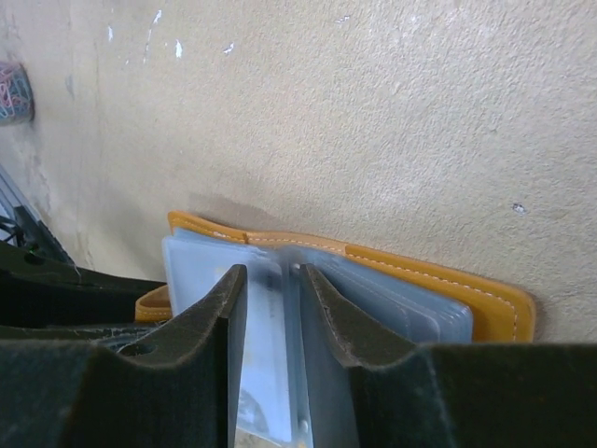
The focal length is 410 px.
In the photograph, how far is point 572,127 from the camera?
8.8 centimetres

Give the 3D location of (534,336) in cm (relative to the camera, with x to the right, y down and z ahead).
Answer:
(5.9, 2.8, 10.3)

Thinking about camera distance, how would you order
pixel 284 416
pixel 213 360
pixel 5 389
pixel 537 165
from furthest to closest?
pixel 284 416
pixel 537 165
pixel 213 360
pixel 5 389

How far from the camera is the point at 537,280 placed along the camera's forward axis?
0.329 ft

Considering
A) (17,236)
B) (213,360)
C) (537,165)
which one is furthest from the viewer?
(17,236)

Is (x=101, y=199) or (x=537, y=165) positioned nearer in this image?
(x=537, y=165)

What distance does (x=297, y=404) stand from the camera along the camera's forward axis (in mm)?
164

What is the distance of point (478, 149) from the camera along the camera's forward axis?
103 mm

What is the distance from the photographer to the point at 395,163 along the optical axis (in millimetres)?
119

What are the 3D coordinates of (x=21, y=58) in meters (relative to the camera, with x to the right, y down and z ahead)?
(-0.246, -0.147, 0.346)

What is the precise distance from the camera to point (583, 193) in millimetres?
90

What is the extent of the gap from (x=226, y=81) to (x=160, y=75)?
0.170ft

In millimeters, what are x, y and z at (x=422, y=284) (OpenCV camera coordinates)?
(36, 18, 121)

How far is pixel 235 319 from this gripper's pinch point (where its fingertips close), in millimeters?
45

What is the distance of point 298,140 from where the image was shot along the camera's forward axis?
14.4 centimetres

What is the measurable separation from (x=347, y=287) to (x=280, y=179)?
4.8cm

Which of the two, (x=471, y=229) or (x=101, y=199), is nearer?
(x=471, y=229)

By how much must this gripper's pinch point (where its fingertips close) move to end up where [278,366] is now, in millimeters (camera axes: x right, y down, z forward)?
(1, 39, 10)

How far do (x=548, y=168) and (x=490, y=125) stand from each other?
0.054 ft

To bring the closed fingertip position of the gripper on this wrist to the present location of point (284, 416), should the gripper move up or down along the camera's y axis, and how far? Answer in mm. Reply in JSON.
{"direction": "down", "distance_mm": 61}

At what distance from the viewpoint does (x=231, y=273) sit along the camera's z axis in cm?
13.1

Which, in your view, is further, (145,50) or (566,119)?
(145,50)

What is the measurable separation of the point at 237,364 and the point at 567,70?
0.343 feet

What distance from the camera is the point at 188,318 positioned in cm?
9.1

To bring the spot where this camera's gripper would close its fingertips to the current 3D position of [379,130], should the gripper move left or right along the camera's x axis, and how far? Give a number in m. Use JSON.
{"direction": "right", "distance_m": 0.033}

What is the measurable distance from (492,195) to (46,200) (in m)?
0.431

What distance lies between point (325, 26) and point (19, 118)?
35.2 centimetres
